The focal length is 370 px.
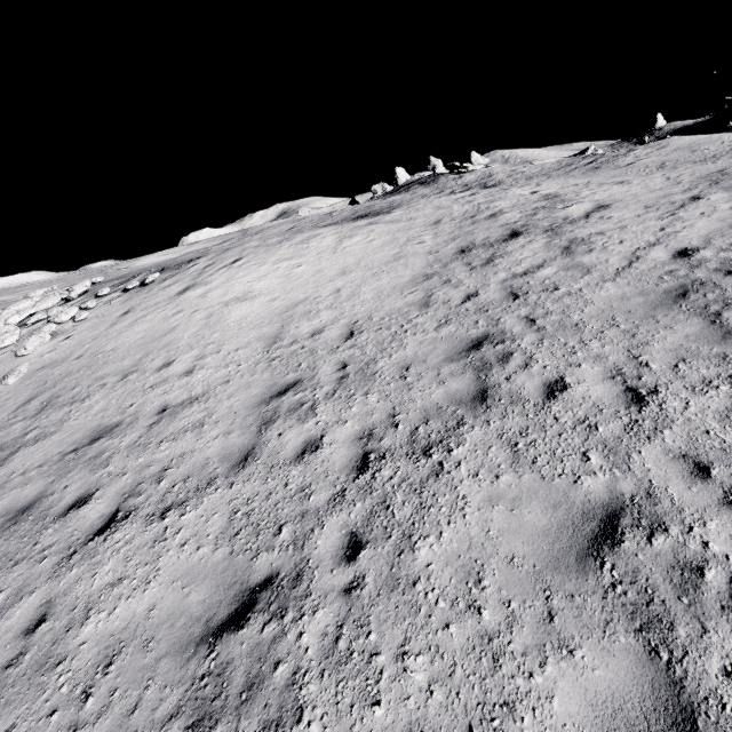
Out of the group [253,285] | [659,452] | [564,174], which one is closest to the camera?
[659,452]

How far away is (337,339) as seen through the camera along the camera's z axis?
9.05 metres

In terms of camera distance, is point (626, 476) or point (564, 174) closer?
point (626, 476)

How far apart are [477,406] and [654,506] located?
8.29ft

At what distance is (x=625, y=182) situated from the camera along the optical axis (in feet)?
59.9

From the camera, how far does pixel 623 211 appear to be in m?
13.0

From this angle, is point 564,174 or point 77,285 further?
point 564,174

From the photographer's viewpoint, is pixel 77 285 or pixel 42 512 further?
pixel 77 285

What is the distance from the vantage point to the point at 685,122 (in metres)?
69.1

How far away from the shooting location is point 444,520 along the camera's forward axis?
4.44 meters

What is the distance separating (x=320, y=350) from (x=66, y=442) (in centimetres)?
588

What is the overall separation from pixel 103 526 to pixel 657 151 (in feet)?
116

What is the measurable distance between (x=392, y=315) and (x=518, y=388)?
4.20 meters

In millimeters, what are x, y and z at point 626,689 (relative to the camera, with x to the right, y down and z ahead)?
(2048, 2543, 2881)

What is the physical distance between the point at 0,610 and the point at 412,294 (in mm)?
9746

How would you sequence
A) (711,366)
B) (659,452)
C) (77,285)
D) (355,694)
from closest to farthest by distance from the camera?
(355,694)
(659,452)
(711,366)
(77,285)

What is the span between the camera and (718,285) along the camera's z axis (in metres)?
7.27

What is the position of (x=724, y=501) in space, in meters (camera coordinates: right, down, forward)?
(3.78, 1.43, 3.86)

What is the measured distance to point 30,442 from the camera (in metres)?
8.38

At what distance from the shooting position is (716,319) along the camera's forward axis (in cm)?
639

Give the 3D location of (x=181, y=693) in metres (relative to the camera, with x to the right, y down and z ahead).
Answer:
(-1.82, 3.24, 3.61)

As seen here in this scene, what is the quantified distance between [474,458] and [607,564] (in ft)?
6.10

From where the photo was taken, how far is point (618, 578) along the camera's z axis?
3.51 meters
